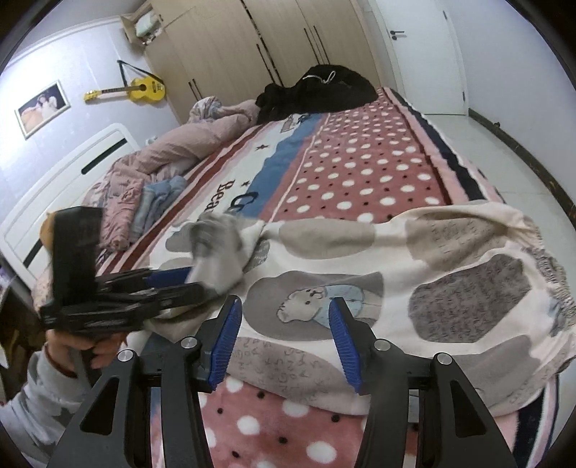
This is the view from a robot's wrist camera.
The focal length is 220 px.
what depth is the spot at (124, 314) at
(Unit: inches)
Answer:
5.1 in, roughly.
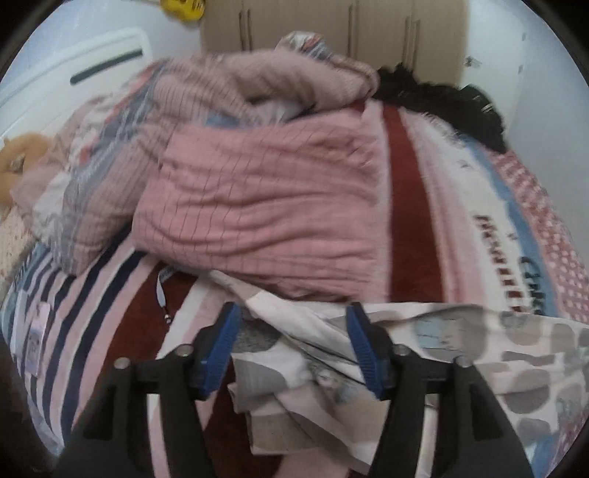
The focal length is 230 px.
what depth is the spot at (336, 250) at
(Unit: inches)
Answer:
6.9 in, roughly.
